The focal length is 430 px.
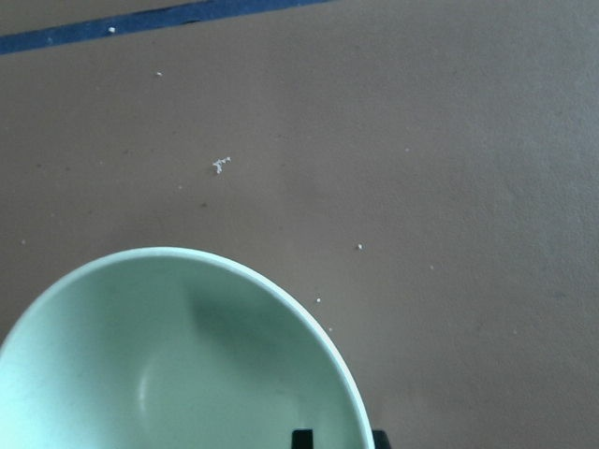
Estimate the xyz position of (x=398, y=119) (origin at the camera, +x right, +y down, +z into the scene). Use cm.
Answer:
(4.2, -4.5, 18.7)

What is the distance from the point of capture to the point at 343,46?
193 millimetres

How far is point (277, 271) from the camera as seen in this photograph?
192mm

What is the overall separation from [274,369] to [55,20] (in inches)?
8.06

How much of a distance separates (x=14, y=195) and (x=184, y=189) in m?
0.092

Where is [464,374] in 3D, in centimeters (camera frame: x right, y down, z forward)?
(6.7, 6.2, 17.6)

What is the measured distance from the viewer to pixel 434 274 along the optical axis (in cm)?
18.1

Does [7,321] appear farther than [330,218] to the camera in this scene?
Yes

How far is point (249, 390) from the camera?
18.5 centimetres

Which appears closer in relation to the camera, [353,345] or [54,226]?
[353,345]

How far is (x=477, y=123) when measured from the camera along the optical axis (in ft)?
0.593

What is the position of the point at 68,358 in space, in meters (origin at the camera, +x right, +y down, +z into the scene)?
(-0.087, 0.051, 0.162)

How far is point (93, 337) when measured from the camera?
0.544 ft

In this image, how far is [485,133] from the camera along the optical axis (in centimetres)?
18.0

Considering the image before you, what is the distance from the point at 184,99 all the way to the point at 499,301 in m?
0.166

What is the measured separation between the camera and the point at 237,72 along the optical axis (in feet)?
0.660

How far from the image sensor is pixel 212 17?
205mm

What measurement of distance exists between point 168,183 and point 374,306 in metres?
0.110

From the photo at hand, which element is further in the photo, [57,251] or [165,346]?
[57,251]

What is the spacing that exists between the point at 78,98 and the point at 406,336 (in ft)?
0.633

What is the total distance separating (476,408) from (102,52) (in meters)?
0.236
